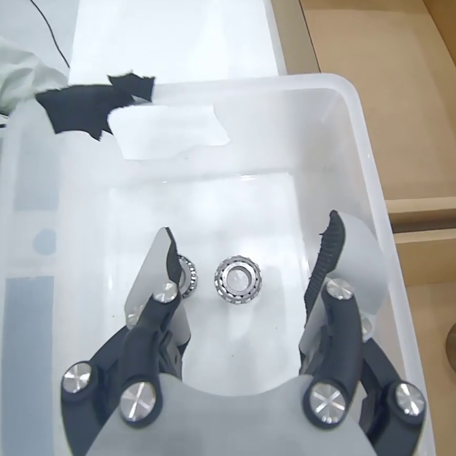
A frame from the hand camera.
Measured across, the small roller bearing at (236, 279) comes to 3.5 centimeters.
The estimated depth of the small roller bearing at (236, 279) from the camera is 19.8 centimeters.
